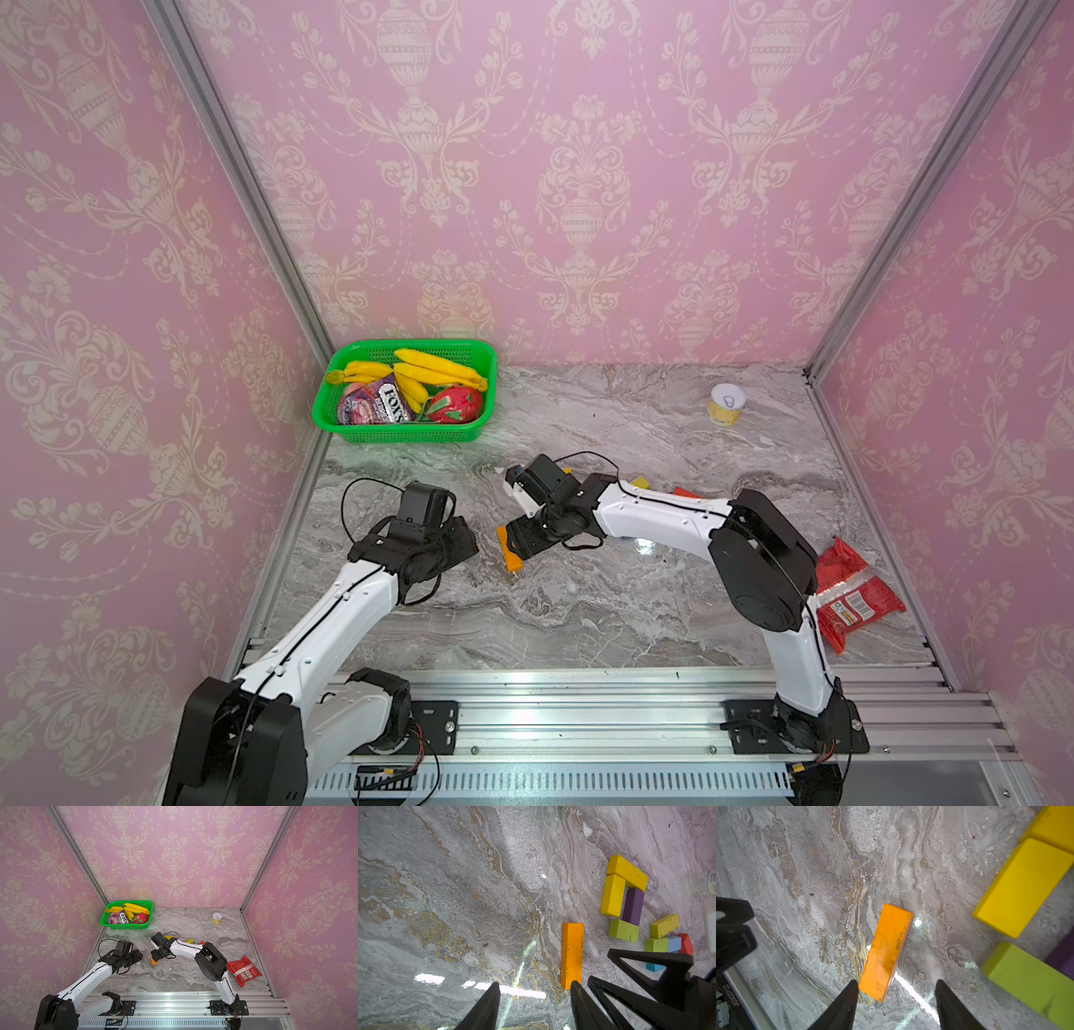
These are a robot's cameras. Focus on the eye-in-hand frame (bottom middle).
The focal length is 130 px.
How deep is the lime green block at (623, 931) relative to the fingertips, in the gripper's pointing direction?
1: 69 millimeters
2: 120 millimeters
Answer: 2
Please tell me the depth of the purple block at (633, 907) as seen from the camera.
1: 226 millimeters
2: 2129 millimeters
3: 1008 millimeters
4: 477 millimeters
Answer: 1
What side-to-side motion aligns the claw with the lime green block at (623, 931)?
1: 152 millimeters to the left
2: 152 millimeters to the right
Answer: 2
